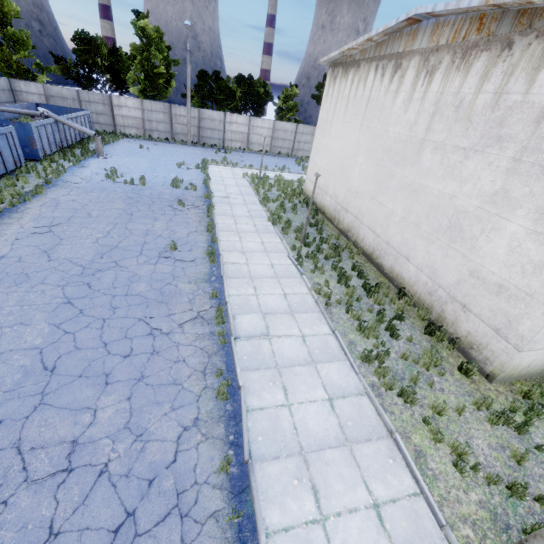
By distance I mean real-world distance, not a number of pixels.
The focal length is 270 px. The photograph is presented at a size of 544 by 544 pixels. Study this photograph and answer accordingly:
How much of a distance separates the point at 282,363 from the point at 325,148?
14.5m

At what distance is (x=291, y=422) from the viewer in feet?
18.9

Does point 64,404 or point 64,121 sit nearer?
point 64,404

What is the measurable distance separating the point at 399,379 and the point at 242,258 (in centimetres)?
695

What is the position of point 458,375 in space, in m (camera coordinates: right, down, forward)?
(5.20, 2.88, 7.57)

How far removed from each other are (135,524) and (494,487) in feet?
21.2

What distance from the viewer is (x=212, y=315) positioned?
811 centimetres

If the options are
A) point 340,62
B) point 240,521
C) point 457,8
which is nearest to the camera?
point 240,521

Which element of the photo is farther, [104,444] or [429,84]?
[429,84]

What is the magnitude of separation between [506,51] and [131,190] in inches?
664

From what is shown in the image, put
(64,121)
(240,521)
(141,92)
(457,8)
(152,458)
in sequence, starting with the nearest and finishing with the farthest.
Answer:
1. (240,521)
2. (152,458)
3. (457,8)
4. (64,121)
5. (141,92)

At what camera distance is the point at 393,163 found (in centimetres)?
1113

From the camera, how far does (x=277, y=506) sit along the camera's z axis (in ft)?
14.8

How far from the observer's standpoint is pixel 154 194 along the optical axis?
16000 millimetres

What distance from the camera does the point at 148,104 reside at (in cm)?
2894

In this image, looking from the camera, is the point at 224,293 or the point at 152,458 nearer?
the point at 152,458

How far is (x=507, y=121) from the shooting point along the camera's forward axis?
7094mm

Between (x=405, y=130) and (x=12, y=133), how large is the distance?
20.2 metres

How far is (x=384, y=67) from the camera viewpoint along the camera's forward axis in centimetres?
1169

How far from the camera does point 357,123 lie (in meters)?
13.7

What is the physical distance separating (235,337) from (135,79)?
3507 cm

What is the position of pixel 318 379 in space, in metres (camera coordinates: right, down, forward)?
(1.15, 2.67, 6.76)

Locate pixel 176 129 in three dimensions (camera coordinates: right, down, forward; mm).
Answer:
(-10794, -16071, 30703)
